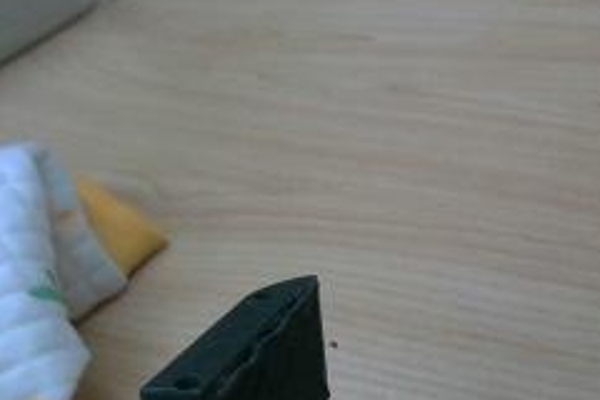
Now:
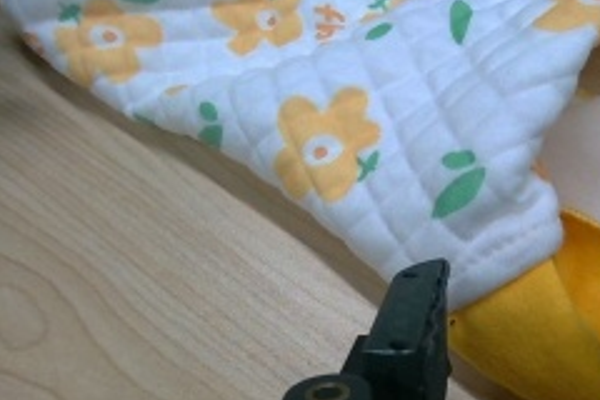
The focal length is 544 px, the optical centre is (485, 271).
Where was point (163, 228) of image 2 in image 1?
hidden
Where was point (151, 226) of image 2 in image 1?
hidden
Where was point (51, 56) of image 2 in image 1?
out of view
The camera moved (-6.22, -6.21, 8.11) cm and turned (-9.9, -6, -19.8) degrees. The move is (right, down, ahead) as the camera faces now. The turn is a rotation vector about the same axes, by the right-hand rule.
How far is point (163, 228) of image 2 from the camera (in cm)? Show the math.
Same point in image 1: hidden, so can't triangulate
Depth by eye ≈ 14.7 cm
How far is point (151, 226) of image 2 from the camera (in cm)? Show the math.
Same point in image 1: hidden, so can't triangulate
Depth by eye ≈ 14.7 cm
